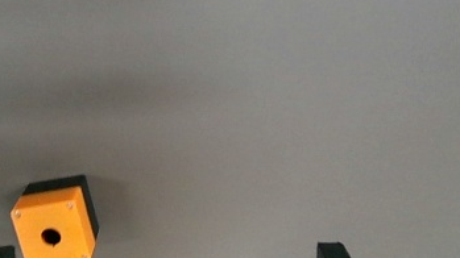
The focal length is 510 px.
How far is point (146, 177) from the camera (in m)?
0.612
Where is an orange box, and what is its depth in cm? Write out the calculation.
Position in the image: (56, 223)
Edge pixels: (16, 231), (95, 215)
Size in pixels = √((95 - 16)² + (231 - 215)²) = 81 px
Actual size ≈ 8.8 cm
Depth = focal length · actual size / size in pixels = 510 · 8.8 / 81 = 55.4 cm
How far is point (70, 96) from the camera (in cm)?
58.3
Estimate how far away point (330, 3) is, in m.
0.561
